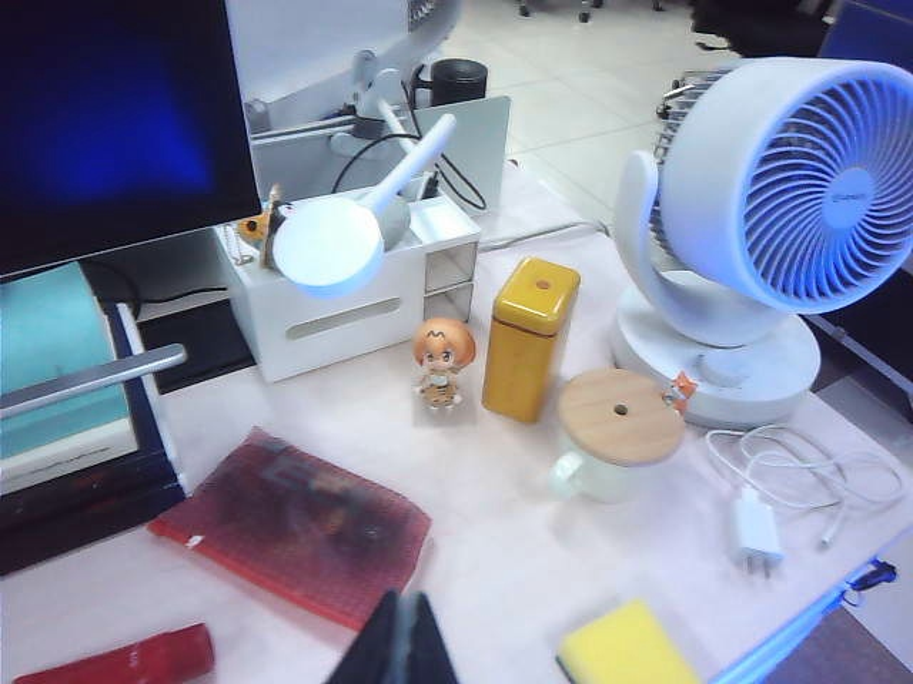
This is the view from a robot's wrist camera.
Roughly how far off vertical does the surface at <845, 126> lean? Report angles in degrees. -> 25°
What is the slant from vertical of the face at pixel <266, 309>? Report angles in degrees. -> 1°
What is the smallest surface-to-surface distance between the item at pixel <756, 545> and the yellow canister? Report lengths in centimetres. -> 15.8 cm
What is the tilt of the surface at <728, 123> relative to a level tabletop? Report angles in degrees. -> 58°
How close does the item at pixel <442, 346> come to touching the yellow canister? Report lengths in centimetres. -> 1.2 cm
